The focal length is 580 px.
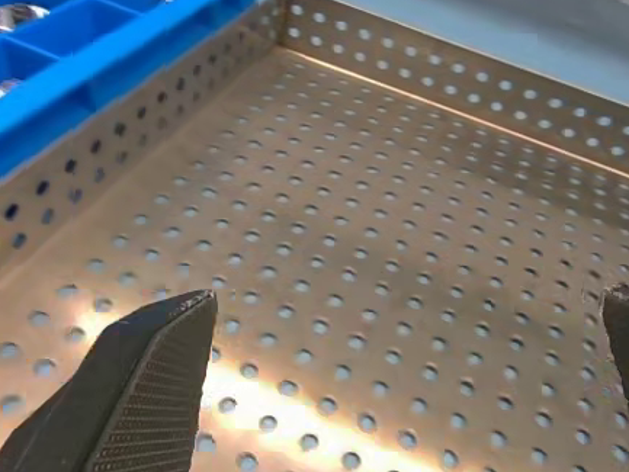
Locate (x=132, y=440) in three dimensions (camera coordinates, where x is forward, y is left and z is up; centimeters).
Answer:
(6.8, 2.1, -2.4)

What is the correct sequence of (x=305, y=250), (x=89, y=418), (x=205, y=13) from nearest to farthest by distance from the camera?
(x=89, y=418)
(x=305, y=250)
(x=205, y=13)

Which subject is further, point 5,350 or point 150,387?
point 5,350

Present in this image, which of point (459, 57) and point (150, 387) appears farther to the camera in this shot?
point (459, 57)

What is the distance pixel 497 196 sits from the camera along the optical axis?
33.3 cm

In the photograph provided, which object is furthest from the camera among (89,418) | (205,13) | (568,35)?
(568,35)

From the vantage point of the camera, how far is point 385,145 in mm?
348

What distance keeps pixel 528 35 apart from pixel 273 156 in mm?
301

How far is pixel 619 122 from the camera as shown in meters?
0.352

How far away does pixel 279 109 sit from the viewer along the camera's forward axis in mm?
355

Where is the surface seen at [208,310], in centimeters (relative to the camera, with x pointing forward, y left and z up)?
(9.9, 1.8, -1.3)

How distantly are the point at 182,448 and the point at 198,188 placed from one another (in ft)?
0.728

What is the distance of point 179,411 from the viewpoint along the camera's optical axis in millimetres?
83

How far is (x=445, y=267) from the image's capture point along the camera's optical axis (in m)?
0.283

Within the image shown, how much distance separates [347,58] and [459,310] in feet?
0.668

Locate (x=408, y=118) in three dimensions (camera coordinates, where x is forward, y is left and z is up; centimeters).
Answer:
(37.1, -6.1, 7.6)

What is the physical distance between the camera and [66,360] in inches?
8.56

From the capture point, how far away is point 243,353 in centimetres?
23.0

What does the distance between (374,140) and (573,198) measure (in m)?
0.127

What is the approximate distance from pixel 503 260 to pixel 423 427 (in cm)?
11.5

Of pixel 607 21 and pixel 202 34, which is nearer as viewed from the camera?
pixel 202 34

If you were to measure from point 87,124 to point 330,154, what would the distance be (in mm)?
136

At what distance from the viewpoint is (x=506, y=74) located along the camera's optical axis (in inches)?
14.25
